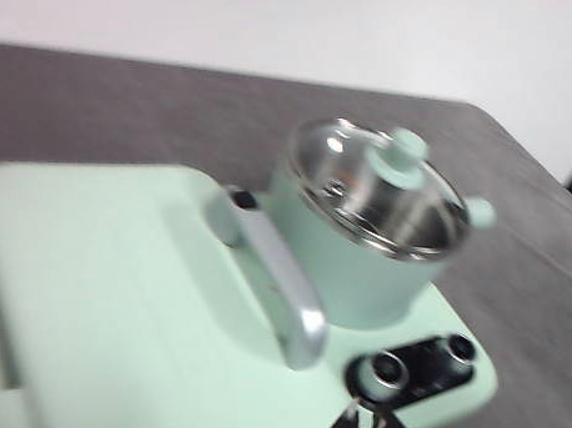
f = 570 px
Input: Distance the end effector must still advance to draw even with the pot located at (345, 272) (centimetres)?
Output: 27.9 cm.
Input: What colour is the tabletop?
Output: The tabletop is dark grey.
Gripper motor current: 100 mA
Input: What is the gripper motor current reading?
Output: The gripper motor current is 100 mA.
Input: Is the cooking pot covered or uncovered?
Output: Covered with a lid
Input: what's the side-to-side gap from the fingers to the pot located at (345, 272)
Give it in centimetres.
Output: Left 1.6 cm.
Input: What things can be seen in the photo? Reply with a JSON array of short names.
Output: ["pot", "glass lid", "griddle appliance", "handle", "control knobs", "table", "wall"]
